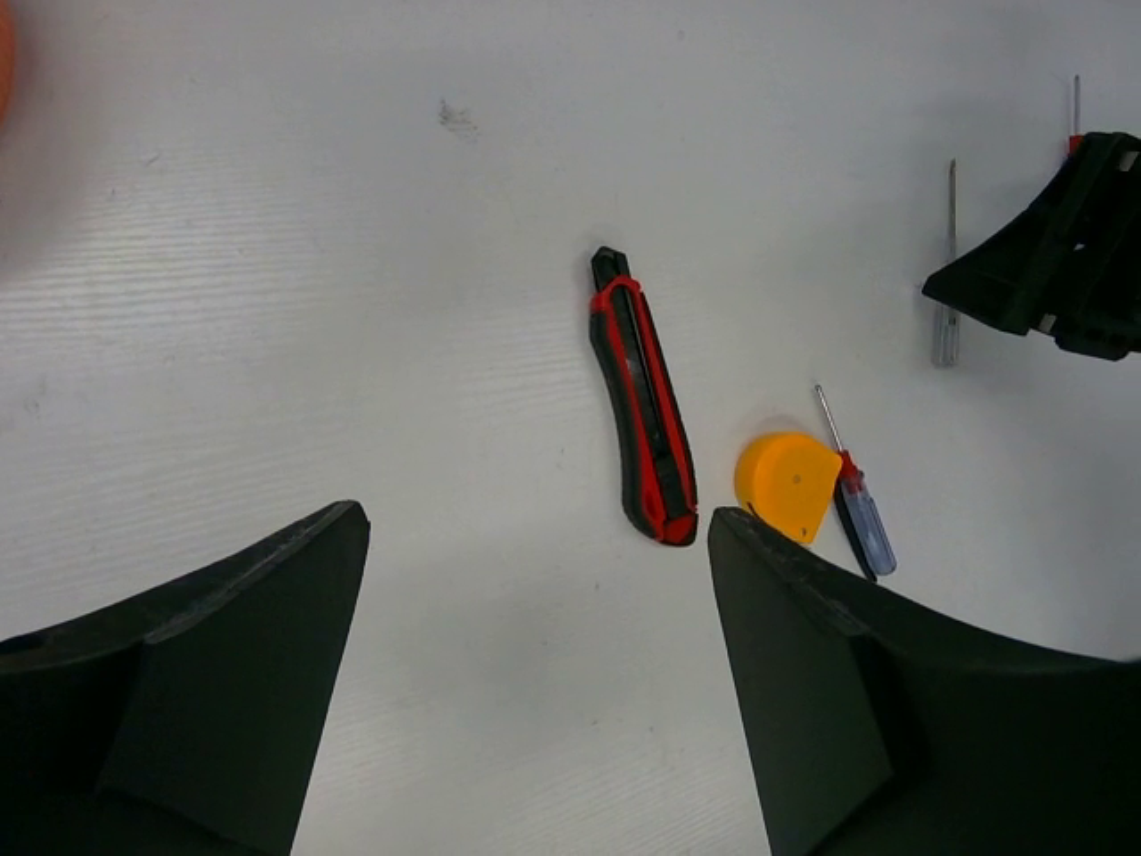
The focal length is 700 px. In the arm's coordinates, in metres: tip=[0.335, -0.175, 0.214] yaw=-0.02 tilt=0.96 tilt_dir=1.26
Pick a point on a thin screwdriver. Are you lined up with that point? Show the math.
Thin screwdriver: at (865, 534)
Spot straight below the gripper: (395, 480)
Gap right in the picture ≈ 0.276 m
Gap up in the picture ≈ -0.034 m
Picture right, in the arm's axes = (cos(yaw), sin(yaw)) = (cos(-0.02), sin(-0.02)) = (1.000, -0.020)
Picture up, in the arm's axes = (-sin(yaw), cos(yaw)) = (0.020, 1.000)
Move = gap right * picture right + gap up * picture up = 0.276 * (1.000, -0.020) + (-0.034) * (0.020, 1.000) = (0.275, -0.040) m
Target = tip + move = (0.335, -0.175) + (0.275, -0.040) = (0.610, -0.215) m
Length of the move = sqrt(0.275^2 + (-0.040)^2) = 0.278 m
Lined up (within 0.02 m)? 0.278 >= 0.02, so no
